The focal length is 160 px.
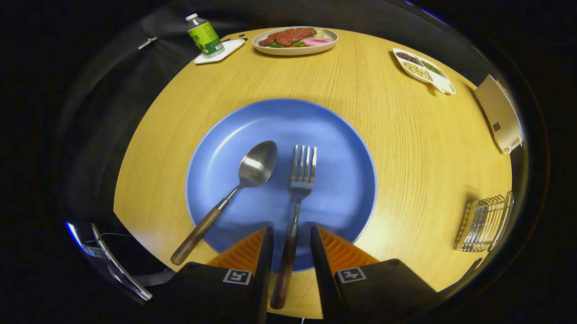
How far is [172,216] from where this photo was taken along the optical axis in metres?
0.184

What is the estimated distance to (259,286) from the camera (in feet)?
0.191

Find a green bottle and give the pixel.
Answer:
(204, 35)

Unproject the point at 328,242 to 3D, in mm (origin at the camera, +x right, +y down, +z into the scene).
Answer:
(31, 72, 109)

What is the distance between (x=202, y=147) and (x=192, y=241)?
0.410 feet

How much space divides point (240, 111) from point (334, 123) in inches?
4.45

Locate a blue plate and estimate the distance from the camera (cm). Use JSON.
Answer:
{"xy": [340, 145], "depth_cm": 16.8}

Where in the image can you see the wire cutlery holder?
(486, 222)

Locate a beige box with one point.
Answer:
(499, 113)

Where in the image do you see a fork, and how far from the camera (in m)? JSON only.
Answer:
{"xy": [299, 190], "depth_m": 0.157}

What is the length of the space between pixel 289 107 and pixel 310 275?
0.225 m

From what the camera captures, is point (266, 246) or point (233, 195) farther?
point (233, 195)

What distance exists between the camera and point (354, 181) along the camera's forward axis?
0.155 m

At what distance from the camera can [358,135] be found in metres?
0.152

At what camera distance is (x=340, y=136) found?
167mm

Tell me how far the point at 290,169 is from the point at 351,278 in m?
0.135

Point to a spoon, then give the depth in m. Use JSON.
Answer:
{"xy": [249, 178], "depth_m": 0.169}

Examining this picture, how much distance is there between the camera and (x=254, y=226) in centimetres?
15.7

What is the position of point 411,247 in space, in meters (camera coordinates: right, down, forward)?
(0.150, 0.119, 0.126)

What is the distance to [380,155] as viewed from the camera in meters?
0.174

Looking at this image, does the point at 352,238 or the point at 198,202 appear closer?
the point at 352,238

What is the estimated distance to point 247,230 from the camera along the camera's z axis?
0.156 meters

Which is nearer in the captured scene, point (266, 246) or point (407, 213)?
point (266, 246)
